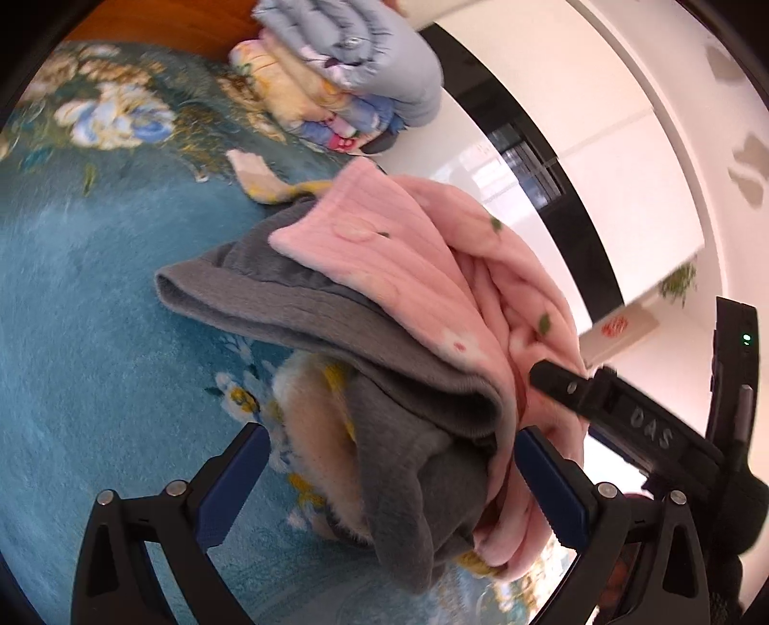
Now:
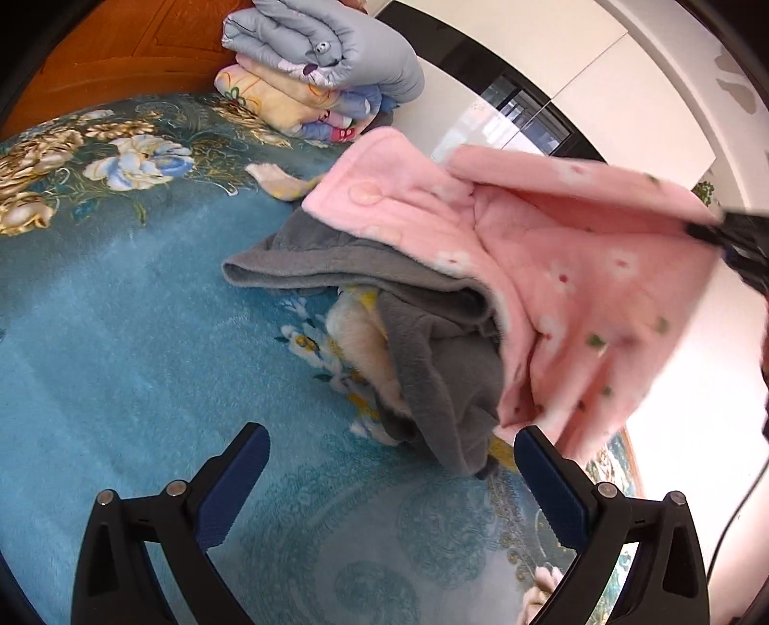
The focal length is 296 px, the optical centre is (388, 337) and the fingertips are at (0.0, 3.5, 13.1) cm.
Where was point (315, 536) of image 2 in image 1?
out of view
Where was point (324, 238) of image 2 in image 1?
[290, 271]
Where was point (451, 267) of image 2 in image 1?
[457, 355]
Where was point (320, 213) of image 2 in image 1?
[292, 246]
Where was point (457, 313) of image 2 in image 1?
[451, 418]
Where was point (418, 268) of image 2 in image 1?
[413, 349]
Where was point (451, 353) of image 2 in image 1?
[438, 477]
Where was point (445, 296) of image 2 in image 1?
[442, 396]
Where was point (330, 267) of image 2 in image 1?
[290, 320]
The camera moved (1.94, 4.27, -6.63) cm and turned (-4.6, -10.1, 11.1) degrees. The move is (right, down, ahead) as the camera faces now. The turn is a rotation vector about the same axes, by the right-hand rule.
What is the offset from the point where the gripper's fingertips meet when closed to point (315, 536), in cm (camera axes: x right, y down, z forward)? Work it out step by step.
Match in image 1: out of view, so can't triangulate
Depth: about 17.5 cm
Right of the camera: about -5.3 cm
Down from the camera: about 14.5 cm
Offset = (right, down, depth) - fingertips = (-5.3, 14.5, 17.5) - (0.0, 3.5, 13.1) = (-5.3, 11.0, 4.4) cm
Between the fingers? no
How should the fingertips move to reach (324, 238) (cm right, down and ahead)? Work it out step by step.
Match in image 1: (290, 271)
Lens distortion: too large to triangulate
Depth: about 27.4 cm
Right of the camera: about -6.3 cm
Down from the camera: about -9.7 cm
Offset = (right, down, depth) - fingertips = (-6.3, -9.7, 27.4) - (0.0, 3.5, 13.1) = (-6.3, -13.2, 14.3) cm
Between the fingers? no
